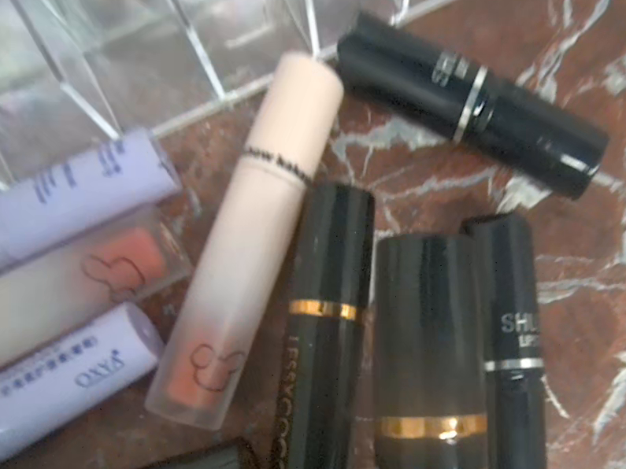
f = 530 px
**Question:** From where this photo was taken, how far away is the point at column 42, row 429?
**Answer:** 5.3 in

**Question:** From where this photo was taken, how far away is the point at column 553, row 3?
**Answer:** 6.6 in

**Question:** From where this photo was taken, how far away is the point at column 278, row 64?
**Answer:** 6.6 in

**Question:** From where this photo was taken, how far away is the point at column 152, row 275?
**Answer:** 5.6 in

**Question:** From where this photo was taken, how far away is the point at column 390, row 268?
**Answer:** 3.6 in

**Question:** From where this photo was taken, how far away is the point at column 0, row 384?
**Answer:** 5.3 in

